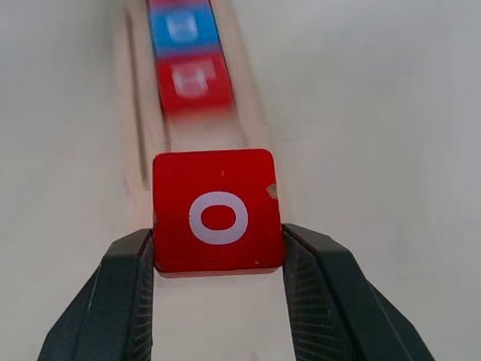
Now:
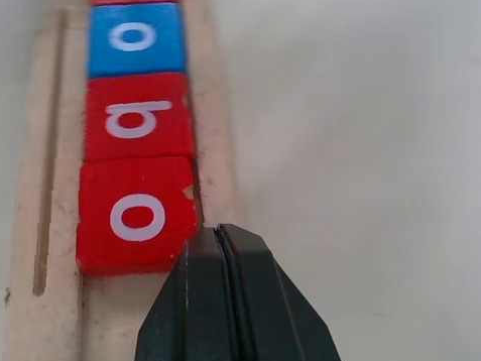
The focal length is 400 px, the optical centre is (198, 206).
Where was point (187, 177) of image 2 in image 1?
moved
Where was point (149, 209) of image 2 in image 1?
moved
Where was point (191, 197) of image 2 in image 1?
moved
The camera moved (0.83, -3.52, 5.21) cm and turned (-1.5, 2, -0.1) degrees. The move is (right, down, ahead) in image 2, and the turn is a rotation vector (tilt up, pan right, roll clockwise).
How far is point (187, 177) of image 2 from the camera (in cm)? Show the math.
Same point in image 1: it moved, so can't triangulate
Depth ≈ 11.3 cm
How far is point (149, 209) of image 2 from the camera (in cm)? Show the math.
Same point in image 1: it moved, so can't triangulate
Depth ≈ 10.8 cm
